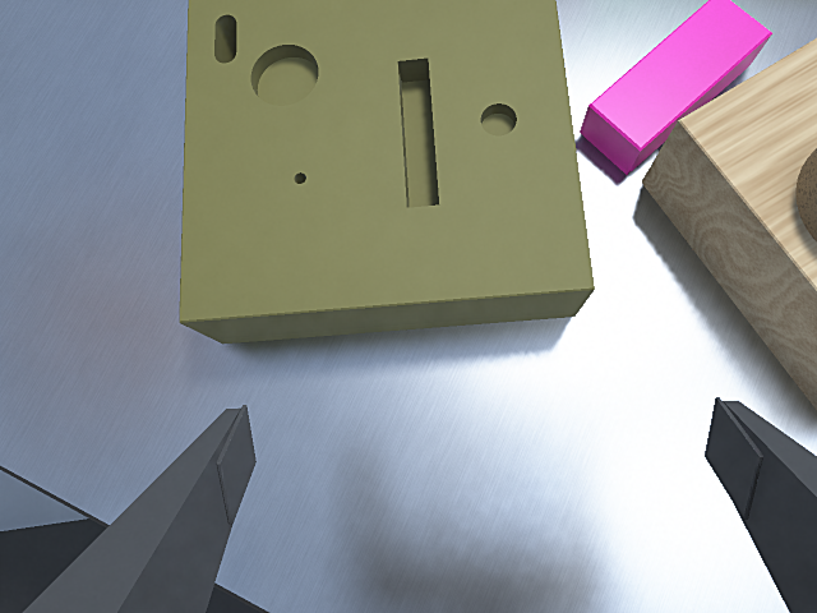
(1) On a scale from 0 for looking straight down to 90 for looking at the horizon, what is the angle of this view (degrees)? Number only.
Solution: 15
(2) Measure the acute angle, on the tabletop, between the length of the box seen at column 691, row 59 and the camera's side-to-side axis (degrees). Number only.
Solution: 41
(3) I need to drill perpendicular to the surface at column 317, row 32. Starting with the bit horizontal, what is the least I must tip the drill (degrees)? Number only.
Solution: 90
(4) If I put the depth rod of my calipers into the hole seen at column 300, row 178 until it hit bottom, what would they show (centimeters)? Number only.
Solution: 0.6
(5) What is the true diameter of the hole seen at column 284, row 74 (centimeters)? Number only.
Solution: 2.4
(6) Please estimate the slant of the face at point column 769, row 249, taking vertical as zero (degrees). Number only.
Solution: 0
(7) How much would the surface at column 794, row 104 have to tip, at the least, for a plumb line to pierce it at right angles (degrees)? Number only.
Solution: 0
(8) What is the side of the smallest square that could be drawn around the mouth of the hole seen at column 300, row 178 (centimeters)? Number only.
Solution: 0.4
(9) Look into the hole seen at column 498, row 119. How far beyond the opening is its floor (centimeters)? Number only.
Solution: 0.6
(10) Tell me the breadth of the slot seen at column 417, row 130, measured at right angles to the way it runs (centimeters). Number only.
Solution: 1.1
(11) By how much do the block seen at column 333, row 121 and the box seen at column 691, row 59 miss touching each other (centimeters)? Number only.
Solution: 1.0
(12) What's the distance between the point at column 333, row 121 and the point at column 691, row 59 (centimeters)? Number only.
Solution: 13.1
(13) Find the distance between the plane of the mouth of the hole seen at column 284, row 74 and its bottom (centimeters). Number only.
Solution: 0.7
